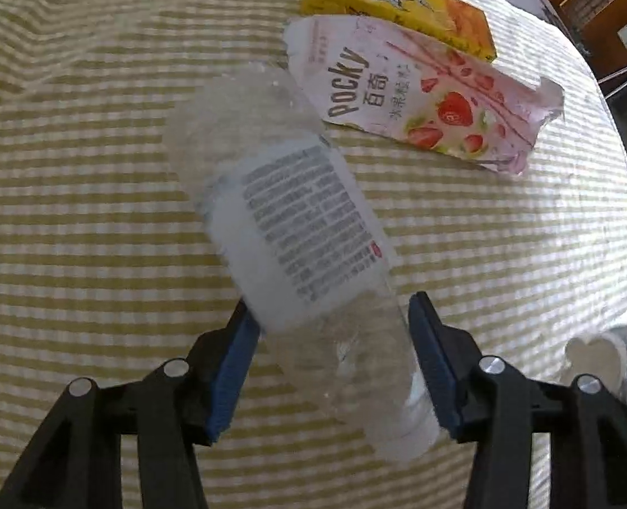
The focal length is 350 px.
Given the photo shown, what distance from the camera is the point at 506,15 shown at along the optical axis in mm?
267

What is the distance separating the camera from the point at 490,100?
17.6cm

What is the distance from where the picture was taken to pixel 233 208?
0.305 ft

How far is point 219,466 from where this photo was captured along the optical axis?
13.9 centimetres

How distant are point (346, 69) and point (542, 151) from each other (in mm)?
187

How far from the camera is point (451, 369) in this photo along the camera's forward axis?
78 mm

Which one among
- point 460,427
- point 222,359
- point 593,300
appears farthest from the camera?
point 593,300

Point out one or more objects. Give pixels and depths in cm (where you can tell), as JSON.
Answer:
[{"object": "clear plastic bottle", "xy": [293, 225]}, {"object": "yellow box", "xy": [395, 1], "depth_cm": 17.5}, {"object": "pink snack box", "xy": [428, 96], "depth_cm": 17.2}, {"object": "striped cloth", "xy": [29, 141]}]

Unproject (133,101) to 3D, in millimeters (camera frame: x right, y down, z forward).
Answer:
(-100, -80, 156)

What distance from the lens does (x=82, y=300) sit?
0.444 ft

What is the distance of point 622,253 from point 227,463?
0.378 meters

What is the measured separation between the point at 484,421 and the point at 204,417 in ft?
0.202

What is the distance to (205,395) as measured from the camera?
0.247 feet

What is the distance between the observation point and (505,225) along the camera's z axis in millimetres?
204

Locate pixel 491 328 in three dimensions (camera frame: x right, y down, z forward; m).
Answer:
(0.107, 0.048, 0.188)

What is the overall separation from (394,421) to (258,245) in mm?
83

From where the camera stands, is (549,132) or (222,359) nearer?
(222,359)
